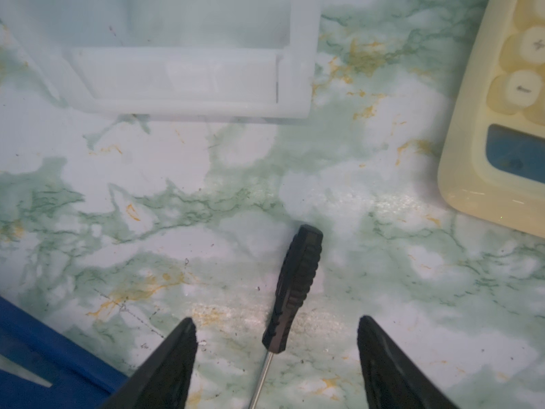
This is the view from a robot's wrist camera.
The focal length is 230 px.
(1) Is pulling the cream-yellow calculator at (514, 123) to the left in the photo a way to move it away from the screwdriver at (298, 283)?
Solution: no
(2) If the cream-yellow calculator at (514, 123) and the screwdriver at (298, 283) were both pushed leftward across the camera's view, which of the cream-yellow calculator at (514, 123) or the screwdriver at (298, 283) would be in the lead?
Solution: the screwdriver
(3) If you crop this photo from the top edge downward, is the cream-yellow calculator at (514, 123) the last of the two to be cut away, compared with the screwdriver at (298, 283)?
Solution: no
(4) If fog creeps into the image from the top edge, which of the cream-yellow calculator at (514, 123) or the screwdriver at (298, 283) is swallowed first?
Solution: the cream-yellow calculator
